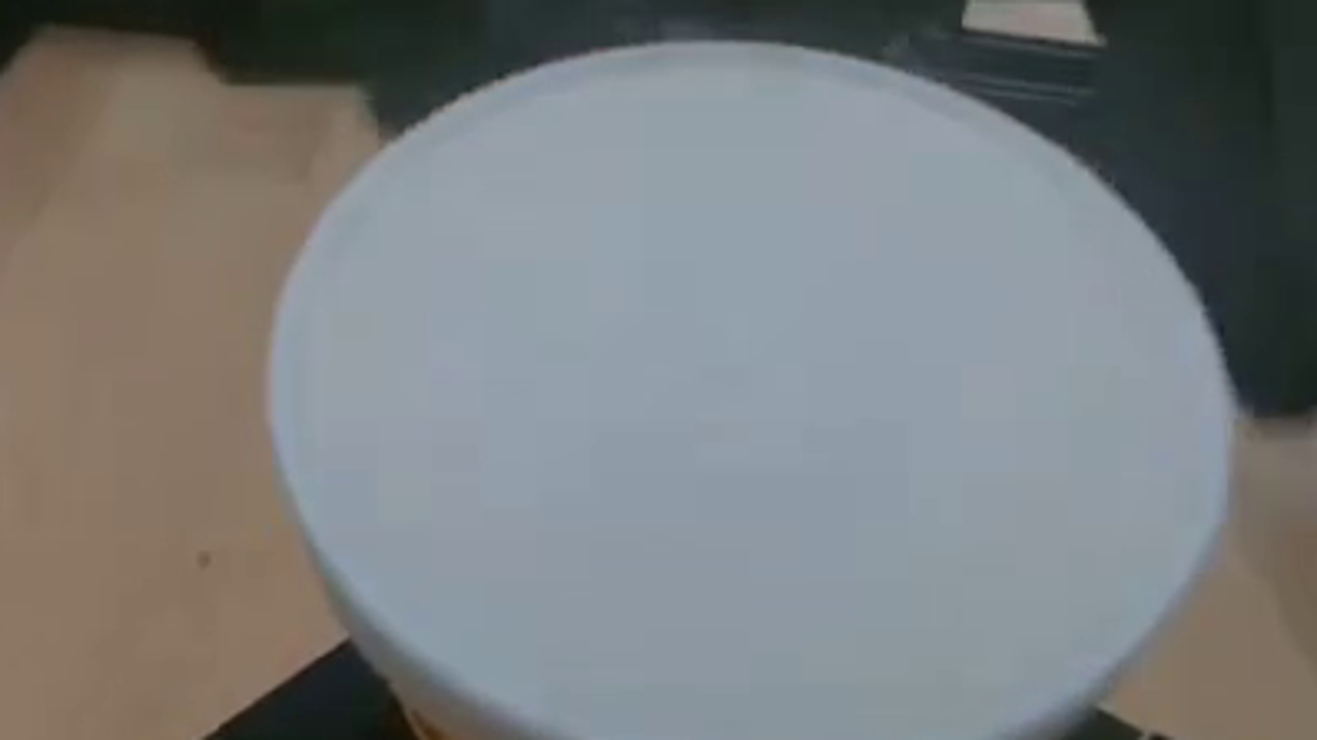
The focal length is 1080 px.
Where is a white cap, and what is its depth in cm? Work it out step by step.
Location: (754, 396)
Endpoints: (277, 439), (1229, 439)
Span in the image = 1229 − 277 = 952 px
True span ≈ 4.8 cm
Depth = focal length × true span / span in the image = 1080 × 4.8 / 952 = 5.4 cm
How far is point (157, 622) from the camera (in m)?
0.28
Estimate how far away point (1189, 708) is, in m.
0.30
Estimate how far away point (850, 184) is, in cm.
6.4
